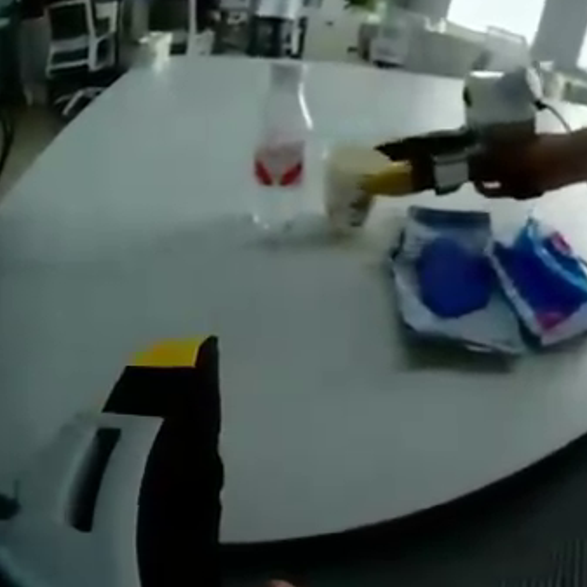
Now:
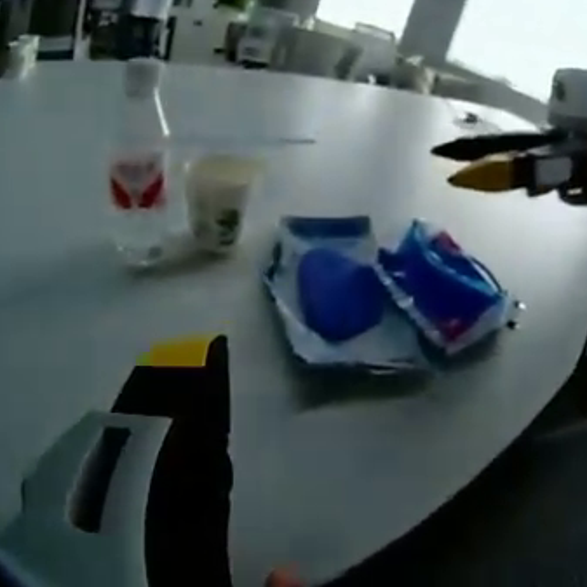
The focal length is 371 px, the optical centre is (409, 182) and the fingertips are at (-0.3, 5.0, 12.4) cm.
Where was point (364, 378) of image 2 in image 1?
[465, 352]
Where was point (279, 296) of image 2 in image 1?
[399, 275]
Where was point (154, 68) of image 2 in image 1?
[298, 67]
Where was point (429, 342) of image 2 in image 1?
[528, 329]
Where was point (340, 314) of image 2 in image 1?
[452, 295]
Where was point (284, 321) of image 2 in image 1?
[401, 295]
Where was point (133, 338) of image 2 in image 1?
[259, 297]
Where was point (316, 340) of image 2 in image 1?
[426, 315]
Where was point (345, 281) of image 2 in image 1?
[461, 267]
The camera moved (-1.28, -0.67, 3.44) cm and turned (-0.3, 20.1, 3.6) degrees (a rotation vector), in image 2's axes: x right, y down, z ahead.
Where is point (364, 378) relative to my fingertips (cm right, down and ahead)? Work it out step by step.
Match in image 1: (465, 352)
Lens distortion: too large to triangulate
Estimated depth ≈ 25.5 cm
Right of the camera ≈ -3.5 cm
Down from the camera ≈ 15.1 cm
From the fingertips = (right, down, depth) - fingertips = (-3.5, 15.1, 25.5) - (-0.3, 5.0, 12.4) = (-3.2, 10.1, 13.1) cm
Would the fingertips close on that exact spot? no
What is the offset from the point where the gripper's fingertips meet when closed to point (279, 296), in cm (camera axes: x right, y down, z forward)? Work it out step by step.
Match in image 1: (399, 275)
Lens distortion: too large to triangulate
Estimated depth ≈ 29.3 cm
Right of the camera ≈ -11.2 cm
Down from the camera ≈ 9.8 cm
From the fingertips = (right, down, depth) - fingertips = (-11.2, 9.8, 29.3) - (-0.3, 5.0, 12.4) = (-10.9, 4.8, 16.9) cm
Would the fingertips close on that exact spot? no
